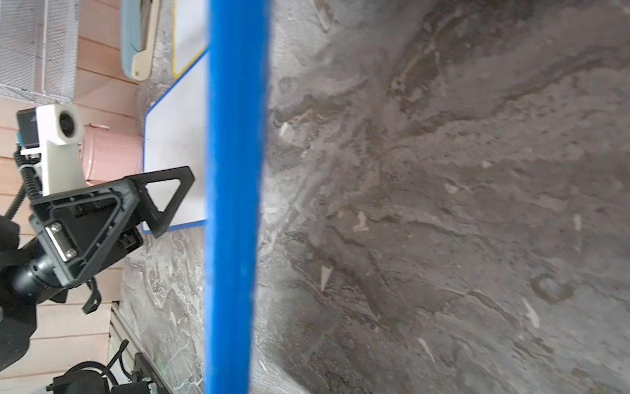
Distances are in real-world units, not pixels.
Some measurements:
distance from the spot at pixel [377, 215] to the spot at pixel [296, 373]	14.4cm
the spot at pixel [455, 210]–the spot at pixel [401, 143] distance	5.4cm
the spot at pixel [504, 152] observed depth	21.3cm
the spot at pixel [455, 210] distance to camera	22.4cm
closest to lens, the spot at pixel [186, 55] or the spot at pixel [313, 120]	the spot at pixel [313, 120]
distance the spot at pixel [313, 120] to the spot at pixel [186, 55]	30.6cm
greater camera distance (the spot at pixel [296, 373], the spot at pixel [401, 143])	the spot at pixel [296, 373]
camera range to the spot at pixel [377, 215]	25.9cm
